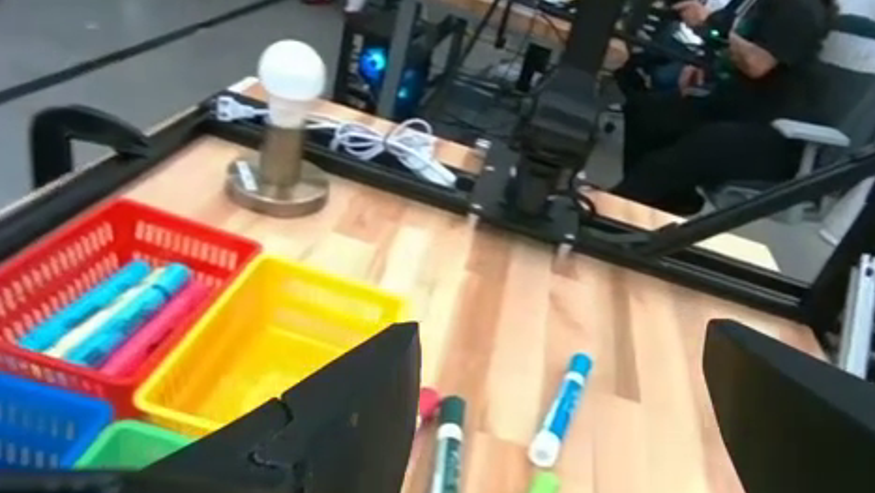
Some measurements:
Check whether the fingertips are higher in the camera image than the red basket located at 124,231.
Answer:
No.
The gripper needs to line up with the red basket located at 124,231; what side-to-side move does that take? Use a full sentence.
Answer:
Lining my fingers up with the red basket located at 124,231 takes a sideways move of 299 millimeters left.
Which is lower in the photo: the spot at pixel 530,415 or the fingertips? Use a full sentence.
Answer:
The spot at pixel 530,415 is lower in the photo.
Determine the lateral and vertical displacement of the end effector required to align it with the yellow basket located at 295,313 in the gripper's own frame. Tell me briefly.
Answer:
Go 174 millimeters left and 146 millimeters down.
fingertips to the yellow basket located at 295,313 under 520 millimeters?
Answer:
Yes.
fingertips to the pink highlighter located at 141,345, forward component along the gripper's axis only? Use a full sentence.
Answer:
Projected onto the approach axis, the distance from the fingertips to the pink highlighter located at 141,345 comes to 243 millimeters.
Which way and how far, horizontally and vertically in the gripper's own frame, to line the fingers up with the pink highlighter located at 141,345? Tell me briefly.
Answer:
Shift 249 millimeters left and 136 millimeters down.
